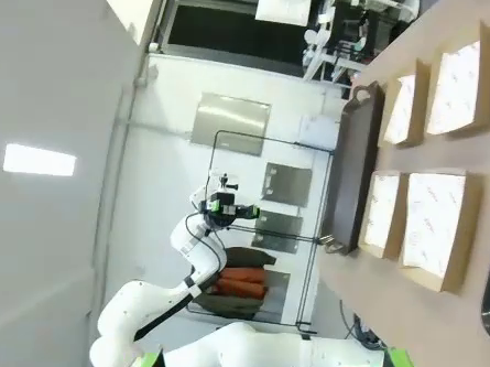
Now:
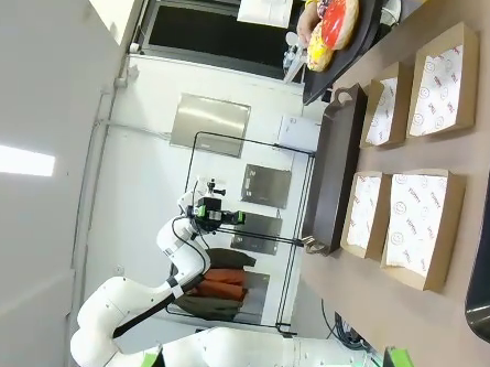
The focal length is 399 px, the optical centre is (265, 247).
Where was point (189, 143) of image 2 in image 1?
[210, 142]
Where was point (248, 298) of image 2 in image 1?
[268, 296]
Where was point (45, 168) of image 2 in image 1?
[65, 168]
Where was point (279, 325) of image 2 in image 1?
[299, 324]
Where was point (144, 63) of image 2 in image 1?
[164, 62]
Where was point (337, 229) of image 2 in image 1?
[355, 229]
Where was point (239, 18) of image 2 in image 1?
[257, 16]
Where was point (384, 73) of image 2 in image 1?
[402, 70]
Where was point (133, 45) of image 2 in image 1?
[152, 45]
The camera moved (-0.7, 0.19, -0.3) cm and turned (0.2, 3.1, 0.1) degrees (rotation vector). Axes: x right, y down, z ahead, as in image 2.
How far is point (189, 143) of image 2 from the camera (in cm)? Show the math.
In image 1: (210, 142)
Lens distortion: small
With the camera's turn undone = (210, 142) rotated by (-0.2, -3.1, -0.1) degrees = (188, 143)
Disparity in x = 188 - 189 = -1 px, too small to triangulate
Depth by eye: about 409.7 cm
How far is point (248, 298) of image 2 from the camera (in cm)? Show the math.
In image 1: (268, 296)
Lens distortion: small
With the camera's turn undone = (268, 296) rotated by (-0.2, -3.1, -0.1) degrees = (246, 297)
Disparity in x = 246 - 248 = -2 px, too small to triangulate
Depth by eye: about 434.4 cm
